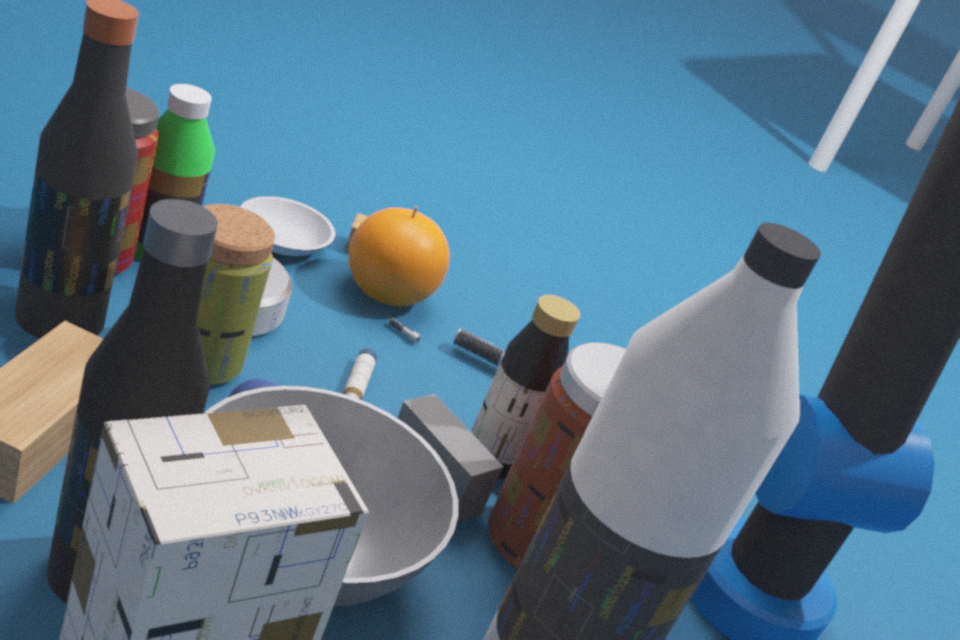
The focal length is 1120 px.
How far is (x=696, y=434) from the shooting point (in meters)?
0.507

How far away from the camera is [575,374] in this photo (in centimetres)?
66.9

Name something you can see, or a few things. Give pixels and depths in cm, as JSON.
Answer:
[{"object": "block", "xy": [40, 406], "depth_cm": 65.1}, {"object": "bottle", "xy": [669, 457], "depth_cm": 51.6}]

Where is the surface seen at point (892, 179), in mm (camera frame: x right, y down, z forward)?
(638, -217, 1736)

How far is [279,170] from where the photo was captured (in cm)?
108.2

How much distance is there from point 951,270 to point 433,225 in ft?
1.395

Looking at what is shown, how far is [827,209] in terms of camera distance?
1.519 metres

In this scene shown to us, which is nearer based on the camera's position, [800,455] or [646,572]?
[646,572]

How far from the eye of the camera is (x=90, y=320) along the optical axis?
0.768 m

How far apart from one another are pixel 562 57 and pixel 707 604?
1110 millimetres

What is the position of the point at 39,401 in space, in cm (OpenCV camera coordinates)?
(-25.7, 4.7, 65.4)

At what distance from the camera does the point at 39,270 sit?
0.737 m

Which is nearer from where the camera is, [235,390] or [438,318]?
[235,390]

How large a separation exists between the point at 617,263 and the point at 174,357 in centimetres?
70.2

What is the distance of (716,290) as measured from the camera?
515mm

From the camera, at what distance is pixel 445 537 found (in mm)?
642

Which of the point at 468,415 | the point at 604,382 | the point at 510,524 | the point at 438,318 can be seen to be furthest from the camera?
the point at 438,318

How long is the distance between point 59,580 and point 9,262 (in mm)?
317
